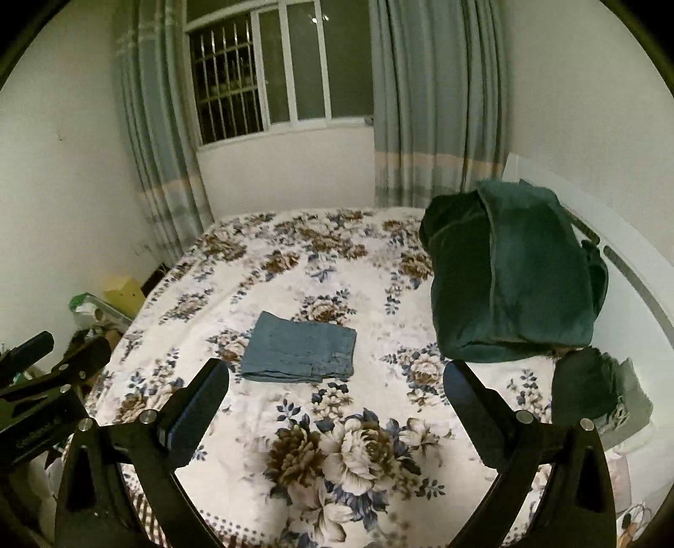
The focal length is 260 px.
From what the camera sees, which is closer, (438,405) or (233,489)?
(233,489)

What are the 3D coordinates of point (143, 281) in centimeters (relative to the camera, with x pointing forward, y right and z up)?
(162.5, -157.6, 4.4)

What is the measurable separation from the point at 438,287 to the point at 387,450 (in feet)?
1.677

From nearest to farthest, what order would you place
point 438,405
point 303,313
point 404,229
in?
point 438,405, point 303,313, point 404,229

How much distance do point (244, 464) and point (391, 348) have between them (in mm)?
504

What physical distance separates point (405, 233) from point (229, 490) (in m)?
1.203

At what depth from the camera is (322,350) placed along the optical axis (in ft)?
2.254

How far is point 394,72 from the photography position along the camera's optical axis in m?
1.025

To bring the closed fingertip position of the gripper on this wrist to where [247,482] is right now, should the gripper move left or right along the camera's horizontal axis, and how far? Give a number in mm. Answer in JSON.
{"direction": "left", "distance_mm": 207}

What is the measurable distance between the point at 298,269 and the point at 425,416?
0.715m

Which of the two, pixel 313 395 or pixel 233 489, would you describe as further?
pixel 313 395

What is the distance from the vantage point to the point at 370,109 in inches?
52.13

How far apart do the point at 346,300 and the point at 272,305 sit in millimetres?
259

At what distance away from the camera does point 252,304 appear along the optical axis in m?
0.872

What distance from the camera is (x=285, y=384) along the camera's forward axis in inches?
24.85

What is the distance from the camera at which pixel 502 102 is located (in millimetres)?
1015

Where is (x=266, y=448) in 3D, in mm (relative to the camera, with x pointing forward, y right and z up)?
(494, -171, -377)

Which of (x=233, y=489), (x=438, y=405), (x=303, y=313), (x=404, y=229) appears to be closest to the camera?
(x=233, y=489)

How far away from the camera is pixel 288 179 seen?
5.120 feet

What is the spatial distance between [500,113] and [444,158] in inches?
20.58

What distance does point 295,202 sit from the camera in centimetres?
166.3

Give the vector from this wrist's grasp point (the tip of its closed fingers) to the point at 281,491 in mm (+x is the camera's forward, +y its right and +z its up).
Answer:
(285, -127, -406)

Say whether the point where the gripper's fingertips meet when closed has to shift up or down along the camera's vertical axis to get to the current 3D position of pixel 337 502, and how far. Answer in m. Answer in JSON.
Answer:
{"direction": "down", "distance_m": 0.416}

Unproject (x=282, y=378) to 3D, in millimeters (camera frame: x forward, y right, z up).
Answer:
(631, -150, -240)

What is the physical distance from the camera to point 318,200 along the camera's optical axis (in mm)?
1639

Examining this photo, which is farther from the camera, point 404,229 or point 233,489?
point 404,229

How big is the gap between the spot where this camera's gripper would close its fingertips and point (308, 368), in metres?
0.550
